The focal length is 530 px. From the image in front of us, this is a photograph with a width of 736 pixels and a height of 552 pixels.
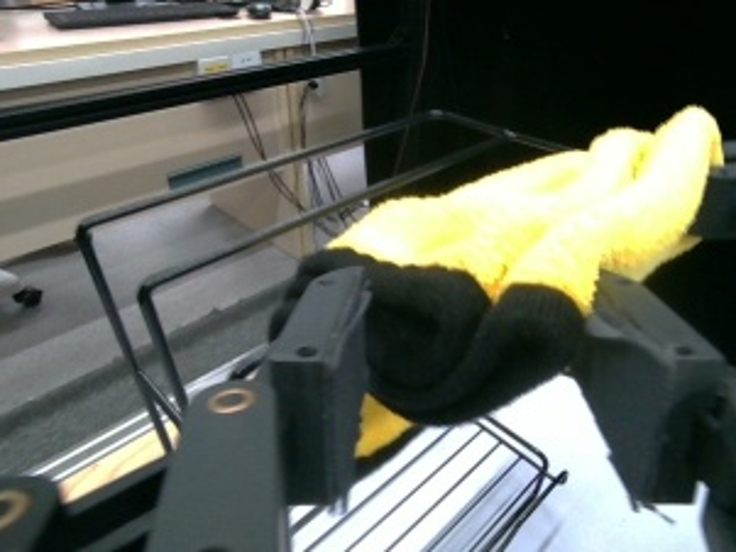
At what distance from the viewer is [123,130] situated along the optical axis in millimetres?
1296

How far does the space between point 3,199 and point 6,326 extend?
522 mm

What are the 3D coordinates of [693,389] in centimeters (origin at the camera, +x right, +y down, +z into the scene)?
(4.3, 1.5, 6.6)

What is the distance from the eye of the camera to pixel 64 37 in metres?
1.190

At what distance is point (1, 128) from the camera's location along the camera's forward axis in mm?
831

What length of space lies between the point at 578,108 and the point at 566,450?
100.0 cm

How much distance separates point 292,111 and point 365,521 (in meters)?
1.362

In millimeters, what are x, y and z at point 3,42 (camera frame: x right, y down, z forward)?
(-735, -474, 1142)

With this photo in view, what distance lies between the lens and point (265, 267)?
1.788m

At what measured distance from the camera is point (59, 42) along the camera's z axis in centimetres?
115.8

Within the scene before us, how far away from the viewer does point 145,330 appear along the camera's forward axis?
4.993ft

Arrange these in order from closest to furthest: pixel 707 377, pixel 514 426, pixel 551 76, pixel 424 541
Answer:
pixel 707 377
pixel 424 541
pixel 514 426
pixel 551 76

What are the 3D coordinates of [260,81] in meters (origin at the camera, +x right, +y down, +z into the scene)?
(-0.212, -0.389, 1.084)

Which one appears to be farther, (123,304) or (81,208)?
(123,304)

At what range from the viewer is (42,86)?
44.66 inches

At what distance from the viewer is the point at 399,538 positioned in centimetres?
36.5

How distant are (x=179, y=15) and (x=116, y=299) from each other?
0.823 metres

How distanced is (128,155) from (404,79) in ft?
2.292

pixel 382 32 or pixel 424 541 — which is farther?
pixel 382 32

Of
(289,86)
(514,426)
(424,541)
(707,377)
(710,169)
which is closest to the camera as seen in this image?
(707,377)

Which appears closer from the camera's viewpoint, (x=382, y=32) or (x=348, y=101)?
(x=382, y=32)

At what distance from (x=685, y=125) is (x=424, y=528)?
0.316 m

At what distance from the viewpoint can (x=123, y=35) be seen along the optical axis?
4.056 feet
